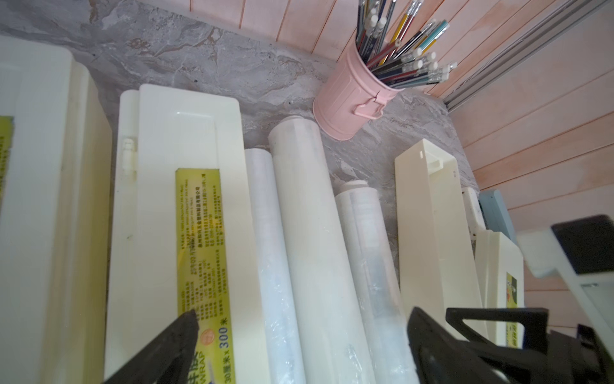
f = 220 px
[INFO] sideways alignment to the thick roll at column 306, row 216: right: 0.5cm
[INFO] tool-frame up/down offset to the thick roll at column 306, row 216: down: 3.3cm
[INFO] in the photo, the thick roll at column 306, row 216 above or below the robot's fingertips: above
